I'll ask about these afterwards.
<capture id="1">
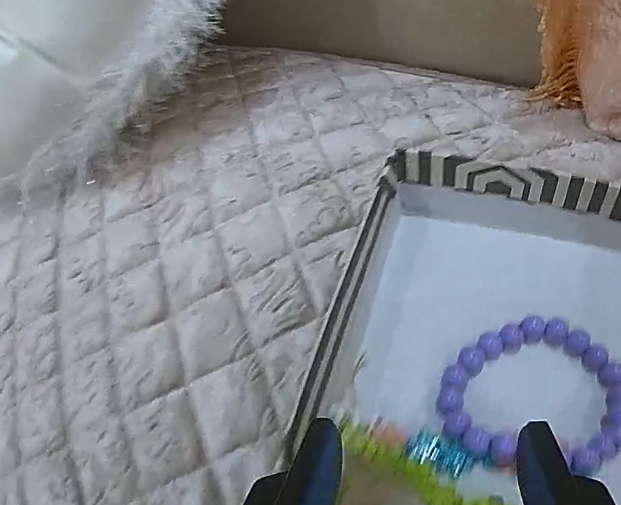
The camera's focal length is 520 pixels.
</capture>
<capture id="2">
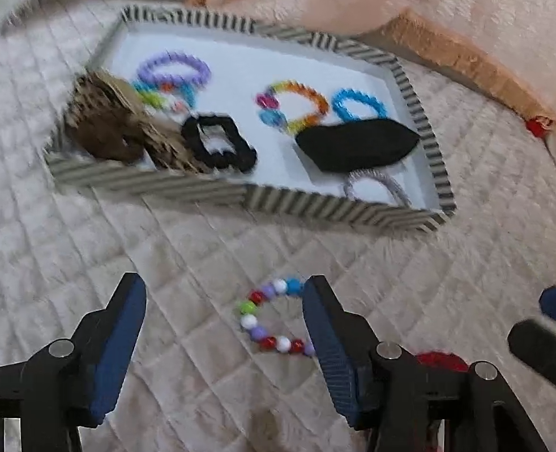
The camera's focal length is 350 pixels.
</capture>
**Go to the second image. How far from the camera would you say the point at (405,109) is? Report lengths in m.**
0.363

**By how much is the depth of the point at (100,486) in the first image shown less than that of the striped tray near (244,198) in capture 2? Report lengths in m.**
0.064

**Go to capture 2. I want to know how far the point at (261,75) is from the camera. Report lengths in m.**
0.344

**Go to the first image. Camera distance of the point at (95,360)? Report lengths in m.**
0.217

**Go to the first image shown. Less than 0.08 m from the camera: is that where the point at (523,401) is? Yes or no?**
No

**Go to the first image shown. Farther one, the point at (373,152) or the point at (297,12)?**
point at (297,12)

